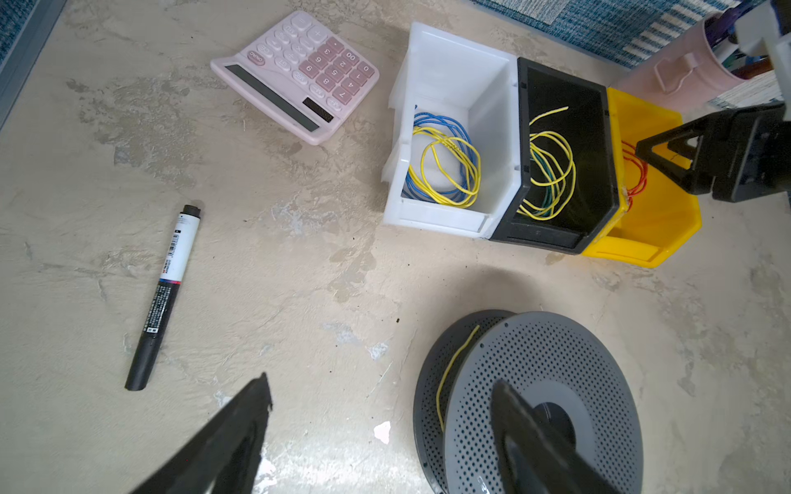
If the arms must not cross, with one working from the image's left and the other from its right, which object goes to the left arm, the grey perforated spool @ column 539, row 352 or the pink calculator? the pink calculator
Looking at this photo's reflection in a mirror, which side of the picture is the grey perforated spool on, left or right? left
Sliding a ruler held flat across the picture from its top edge downward, which of the grey perforated spool or the pink calculator does the ruler reach first? the pink calculator
